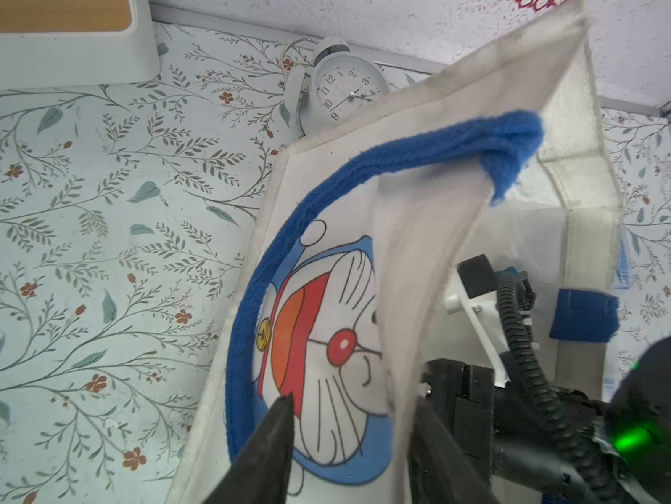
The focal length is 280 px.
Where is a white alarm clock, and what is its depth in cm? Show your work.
Location: (346, 83)
Opposite edges: (283, 105), (367, 60)
Apparent size = √((367 − 283)² + (105 − 60)²) = 95 px
Real size ≈ 11.5 cm
Depth = focal length × real size / apparent size = 280 × 11.5 / 95 = 33.9 cm
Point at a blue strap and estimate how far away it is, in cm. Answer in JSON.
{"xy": [506, 137], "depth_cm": 8.1}
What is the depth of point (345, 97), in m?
0.33
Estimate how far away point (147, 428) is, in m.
0.27
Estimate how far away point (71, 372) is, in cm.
26.7
